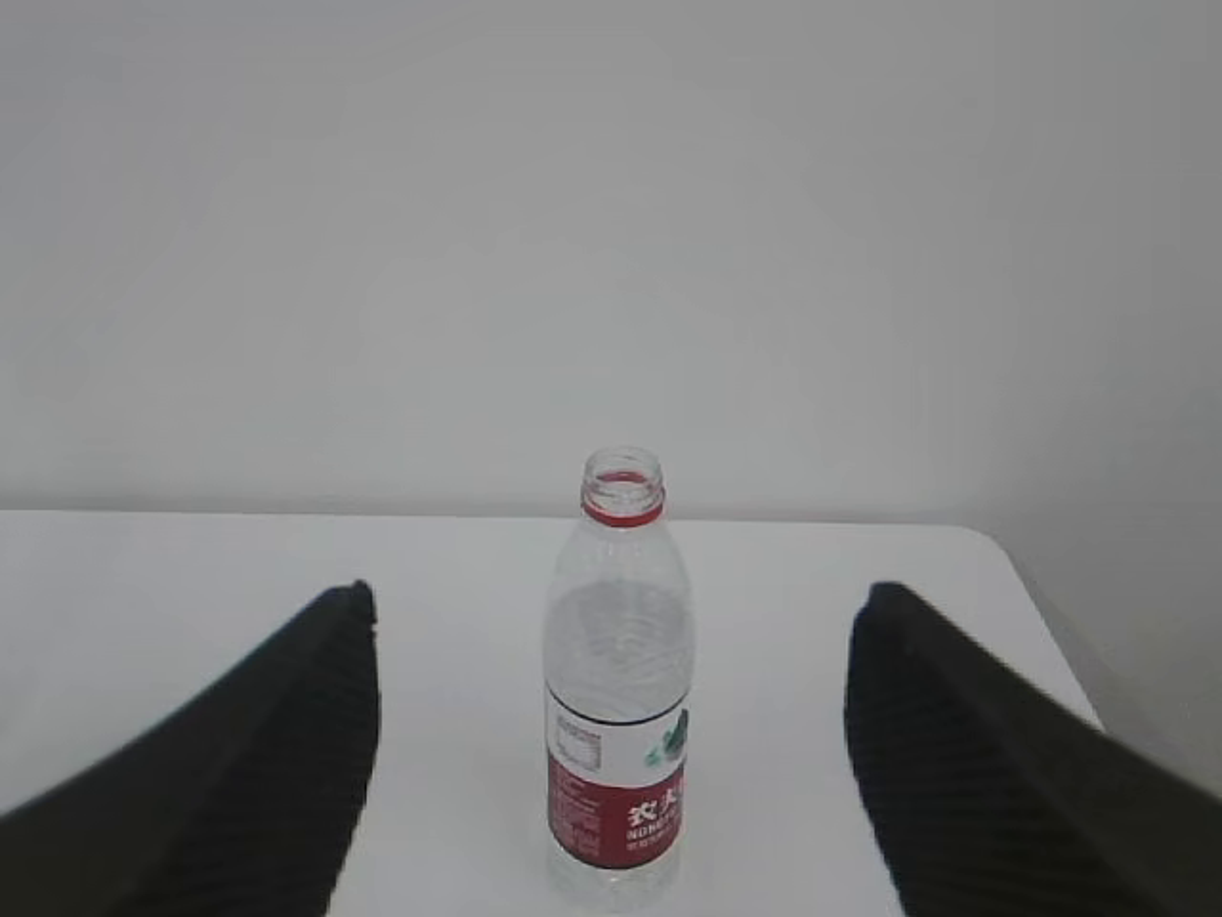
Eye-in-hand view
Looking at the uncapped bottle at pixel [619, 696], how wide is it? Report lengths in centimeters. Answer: 6.0 cm.
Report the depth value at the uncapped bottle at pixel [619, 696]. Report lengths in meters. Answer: 0.363 m.
